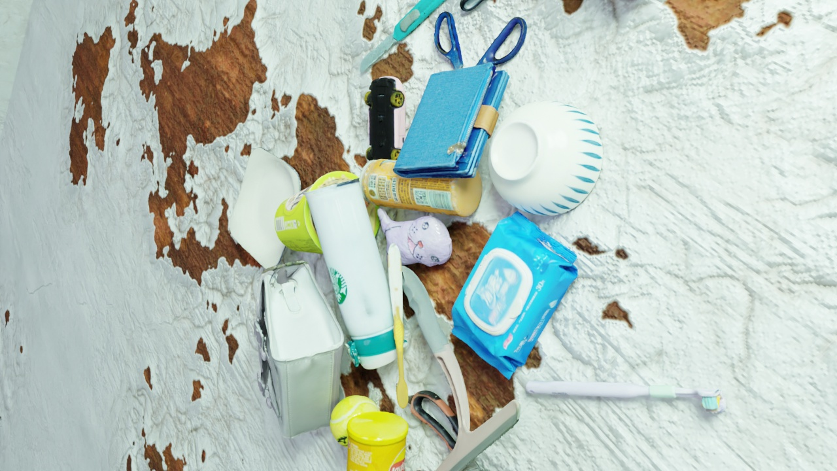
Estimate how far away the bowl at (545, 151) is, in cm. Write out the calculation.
Edge pixels: (488, 158), (601, 158)
Actual span ≈ 11.3 cm
Span in pixels = 601 − 488 = 113 px
Focal length ≈ 600 px
Distance from the camera = focal length × actual span ÷ span in pixels = 600 × 11.3 ÷ 113 = 60.0 cm
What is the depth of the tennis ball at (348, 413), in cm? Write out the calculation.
Edge pixels: (369, 398), (334, 437)
Actual span ≈ 6.6 cm
Span in pixels = √((369 − 334)² + (437 − 398)²) = 52 px
Distance from the camera = focal length × actual span ÷ span in pixels = 600 × 6.6 ÷ 52 = 76.2 cm
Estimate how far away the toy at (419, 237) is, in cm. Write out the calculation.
Edge pixels: (385, 235), (452, 245)
Actual span ≈ 8.2 cm
Span in pixels = √((452 − 385)² + (245 − 235)²) = 68 px
Distance from the camera = focal length × actual span ÷ span in pixels = 600 × 8.2 ÷ 68 = 72.4 cm
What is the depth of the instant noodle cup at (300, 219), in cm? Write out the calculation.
Edge pixels: (277, 236), (374, 205)
Actual span ≈ 13.7 cm
Span in pixels = √((374 − 277)² + (236 − 205)²) = 102 px
Distance from the camera = focal length × actual span ÷ span in pixels = 600 × 13.7 ÷ 102 = 80.6 cm
